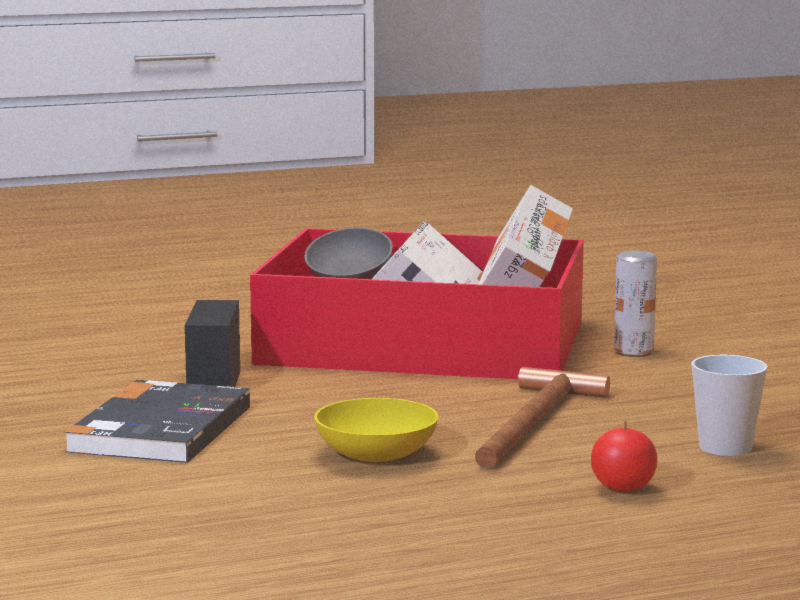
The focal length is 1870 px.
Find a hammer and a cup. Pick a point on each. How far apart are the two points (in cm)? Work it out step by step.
Hammer: at (539, 406), depth ~ 217.4 cm
Cup: at (727, 402), depth ~ 204.8 cm
Difference in the image plane ~ 19.7 cm
Depth difference = 217.4 - 204.8 = 12.6 cm
Distance = sqrt(difference in the image plane**2 + depth difference**2) = sqrt(19.7**2 + 12.6**2) = 23.4 cm
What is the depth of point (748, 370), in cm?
210.3
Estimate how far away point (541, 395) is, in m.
2.205
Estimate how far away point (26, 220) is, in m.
3.333
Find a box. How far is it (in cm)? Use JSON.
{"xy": [213, 343], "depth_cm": 225.1}
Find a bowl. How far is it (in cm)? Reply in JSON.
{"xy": [349, 253], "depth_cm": 259.2}
